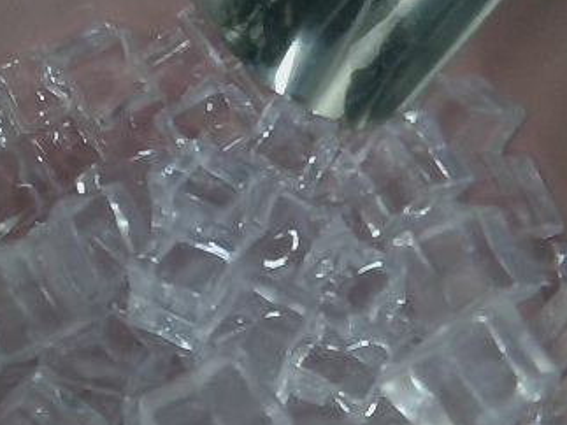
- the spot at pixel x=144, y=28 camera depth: 24.2 cm.
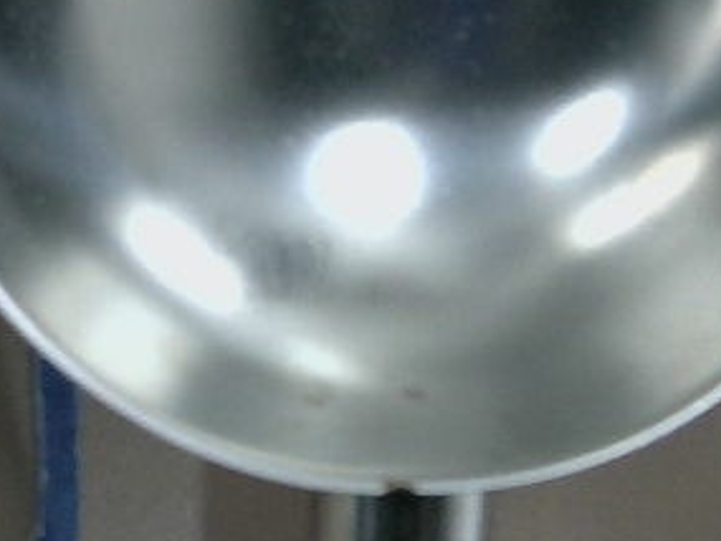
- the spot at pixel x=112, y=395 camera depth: 11.5 cm.
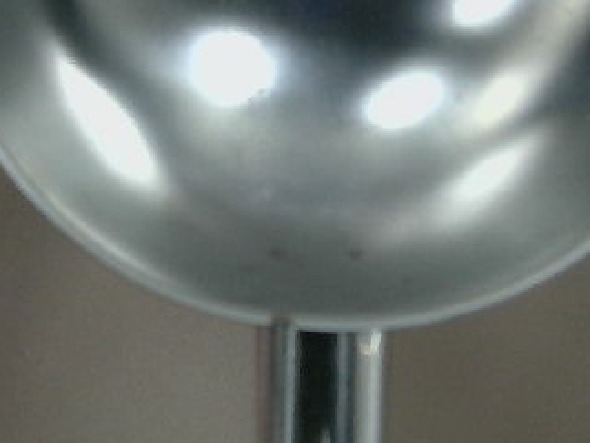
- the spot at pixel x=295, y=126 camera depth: 12.4 cm.
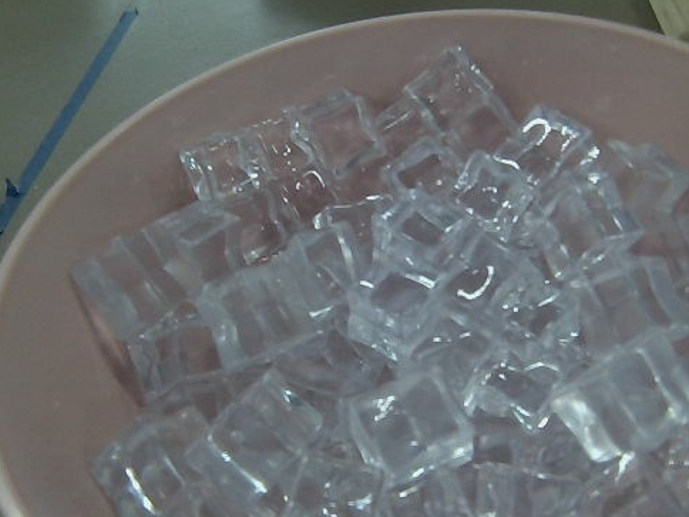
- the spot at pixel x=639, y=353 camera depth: 16.9 cm.
